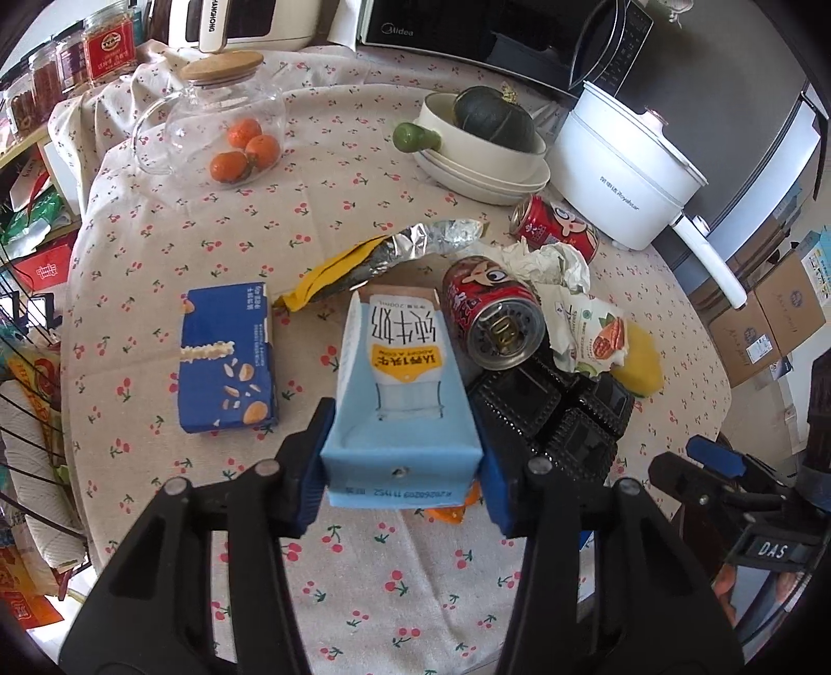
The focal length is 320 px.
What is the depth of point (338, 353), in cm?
21.1
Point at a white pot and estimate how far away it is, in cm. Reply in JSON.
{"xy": [630, 181], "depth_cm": 29.3}
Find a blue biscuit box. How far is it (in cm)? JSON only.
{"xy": [226, 390], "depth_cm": 15.8}
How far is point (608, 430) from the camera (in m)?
0.170
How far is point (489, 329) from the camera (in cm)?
17.1
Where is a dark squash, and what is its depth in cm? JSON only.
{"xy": [486, 113], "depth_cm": 27.2}
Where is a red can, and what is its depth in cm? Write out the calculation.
Position in the image: (494, 315)
Opposite edges: (457, 337), (525, 285)
Span in pixels = sqrt((525 - 457)**2 + (337 - 285)**2) = 86 px
Real span ~ 4.9 cm
Depth = focal length * real span / span in pixels = 320 * 4.9 / 86 = 18.2 cm
